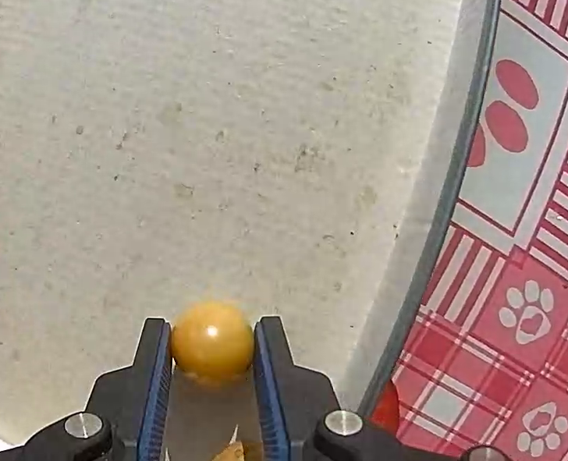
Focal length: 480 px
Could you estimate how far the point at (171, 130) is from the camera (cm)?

12.9 cm

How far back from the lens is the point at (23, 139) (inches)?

5.2 in

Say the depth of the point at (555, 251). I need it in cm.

12.8 cm

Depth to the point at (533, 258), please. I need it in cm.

12.9 cm

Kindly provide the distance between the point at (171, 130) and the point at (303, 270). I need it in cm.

5.3 cm

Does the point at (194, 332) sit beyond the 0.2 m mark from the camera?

no

